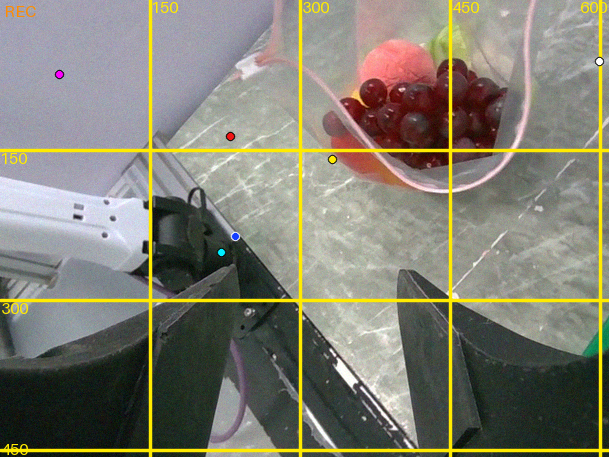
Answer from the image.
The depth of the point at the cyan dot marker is 52 cm.
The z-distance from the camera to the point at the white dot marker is 42 cm.
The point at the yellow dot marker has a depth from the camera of 54 cm.
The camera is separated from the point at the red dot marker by 64 cm.
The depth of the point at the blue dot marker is 57 cm.
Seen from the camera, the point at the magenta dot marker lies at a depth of 58 cm.
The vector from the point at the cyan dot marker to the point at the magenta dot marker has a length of 34 cm.
